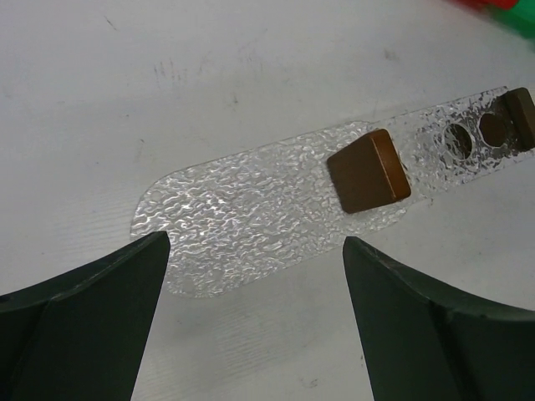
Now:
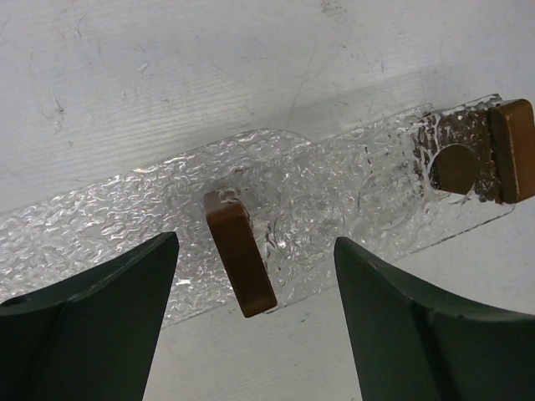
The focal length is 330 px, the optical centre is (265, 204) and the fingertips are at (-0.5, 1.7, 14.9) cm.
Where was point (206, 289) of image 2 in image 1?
[328, 233]
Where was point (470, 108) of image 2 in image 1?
[489, 94]
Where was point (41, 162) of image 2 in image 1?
[221, 132]
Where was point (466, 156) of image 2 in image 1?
[496, 121]
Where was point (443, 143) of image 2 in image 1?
[480, 114]
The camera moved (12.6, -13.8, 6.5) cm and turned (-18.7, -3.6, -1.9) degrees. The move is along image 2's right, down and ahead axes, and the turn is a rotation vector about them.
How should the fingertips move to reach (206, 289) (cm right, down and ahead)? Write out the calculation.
Match in image 1: (328, 233)
Lens distortion: small
Corrected for the turn = (328, 233) rotated by (18.7, 3.6, 1.9) degrees = (353, 126)
Disparity in y = 126 - 289 = -163 px
Pixels from centre = 126 - 204 = -78 px
Depth = (focal length * move down - pixels from centre * move ahead) / disparity = (330 * (-13.8) - (-78) * 6.5) / (-163) = (-4554 - (-507)) / (-163) = -4047 / (-163) = 24.8 cm
Right of the camera = (x - centre x) * depth / focal length = (206 - 265) * 24.8 / 330 = -4.4 cm
Down from the camera = (y - centre y) * depth / focal length = (289 - 204) * 24.8 / 330 = 6.4 cm
From the fingertips = (right, down, depth) - fingertips = (-4.4, 6.4, 24.8) - (-0.5, 1.7, 14.9) = (-3.9, 4.7, 9.9) cm
Would closing now pinch that exact spot? no
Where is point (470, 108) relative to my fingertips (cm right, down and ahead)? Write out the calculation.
Match in image 1: (489, 94)
Lens distortion: small
Corrected for the turn = (489, 94) rotated by (18.7, 3.6, 1.9) degrees = (575, -46)
Disparity in y = -46 - 108 = -154 px
Pixels from centre = -46 - 204 = -250 px
Depth = (focal length * move down - pixels from centre * move ahead) / disparity = (330 * (-13.8) - (-250) * 6.5) / (-154) = (-4554 - (-1625)) / (-154) = -2929 / (-154) = 19.0 cm
Right of the camera = (x - centre x) * depth / focal length = (470 - 265) * 19.0 / 330 = 11.8 cm
Down from the camera = (y - centre y) * depth / focal length = (108 - 204) * 19.0 / 330 = -5.5 cm
From the fingertips = (right, down, depth) - fingertips = (11.8, -5.5, 19.0) - (-0.5, 1.7, 14.9) = (12.3, -7.2, 4.1) cm
Would closing now pinch that exact spot? no
